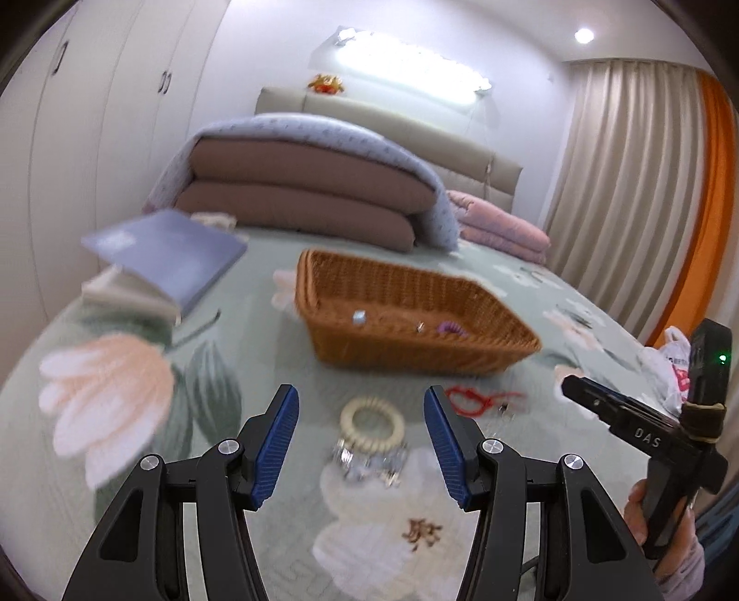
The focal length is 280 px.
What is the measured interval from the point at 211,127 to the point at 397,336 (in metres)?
0.626

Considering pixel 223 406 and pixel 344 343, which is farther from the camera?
pixel 344 343

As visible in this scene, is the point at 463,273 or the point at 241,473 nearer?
the point at 241,473

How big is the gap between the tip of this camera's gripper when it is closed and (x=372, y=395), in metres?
0.129

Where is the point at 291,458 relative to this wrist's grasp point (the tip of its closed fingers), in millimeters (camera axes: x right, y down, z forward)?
(-51, 64, 47)

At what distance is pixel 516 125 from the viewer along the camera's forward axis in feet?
5.338

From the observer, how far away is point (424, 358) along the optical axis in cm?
27.2

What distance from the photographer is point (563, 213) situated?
1.761m

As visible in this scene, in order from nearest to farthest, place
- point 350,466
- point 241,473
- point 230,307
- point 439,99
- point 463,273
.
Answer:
point 241,473, point 350,466, point 230,307, point 463,273, point 439,99

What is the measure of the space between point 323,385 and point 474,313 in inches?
10.77

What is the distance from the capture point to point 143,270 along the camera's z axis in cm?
25.1

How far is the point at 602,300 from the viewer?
1.414m

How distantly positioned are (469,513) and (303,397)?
165 millimetres

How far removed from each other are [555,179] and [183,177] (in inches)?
102.81

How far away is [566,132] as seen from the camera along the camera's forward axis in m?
1.610

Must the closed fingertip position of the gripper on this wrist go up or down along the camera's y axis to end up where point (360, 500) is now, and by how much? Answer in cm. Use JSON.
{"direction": "down", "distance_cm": 8.7}

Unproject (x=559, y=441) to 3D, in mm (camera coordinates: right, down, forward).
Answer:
(220, 140, 243)

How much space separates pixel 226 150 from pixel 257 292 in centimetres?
40.3

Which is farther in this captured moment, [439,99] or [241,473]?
[439,99]

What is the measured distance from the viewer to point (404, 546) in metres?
0.136

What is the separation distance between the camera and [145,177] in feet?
3.467

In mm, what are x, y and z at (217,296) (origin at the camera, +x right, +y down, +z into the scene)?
(-186, -26, 328)

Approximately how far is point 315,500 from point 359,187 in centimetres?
64.7

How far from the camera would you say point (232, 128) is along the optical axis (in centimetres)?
48.8

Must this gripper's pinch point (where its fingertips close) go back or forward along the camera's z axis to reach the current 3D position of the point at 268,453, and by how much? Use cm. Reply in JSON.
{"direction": "back", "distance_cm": 5.5}

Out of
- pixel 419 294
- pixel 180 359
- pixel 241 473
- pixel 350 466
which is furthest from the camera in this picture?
pixel 419 294

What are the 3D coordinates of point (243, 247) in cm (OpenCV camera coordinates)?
(-21.3, -12.2, 46.4)
